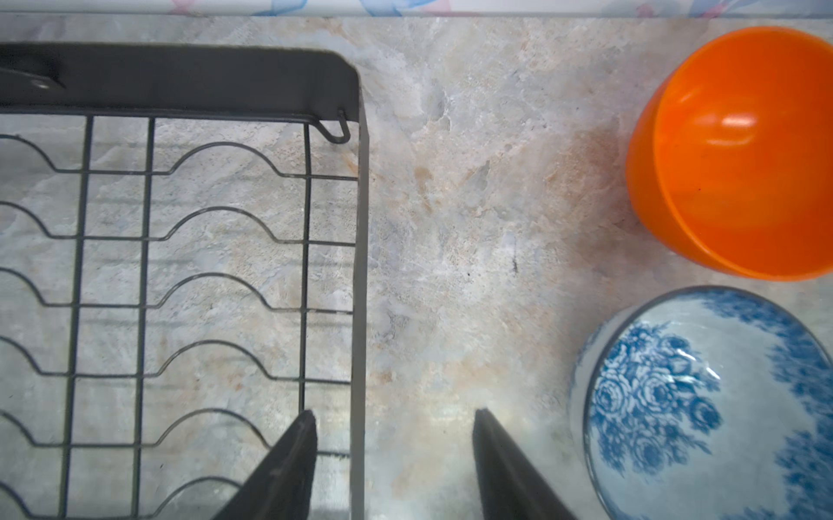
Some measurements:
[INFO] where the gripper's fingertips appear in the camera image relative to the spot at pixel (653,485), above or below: above
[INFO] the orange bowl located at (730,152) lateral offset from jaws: 19 cm to the right
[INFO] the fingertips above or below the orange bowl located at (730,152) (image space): below
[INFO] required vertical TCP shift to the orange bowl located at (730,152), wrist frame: 7 cm up
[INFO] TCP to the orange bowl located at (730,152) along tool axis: 10 cm
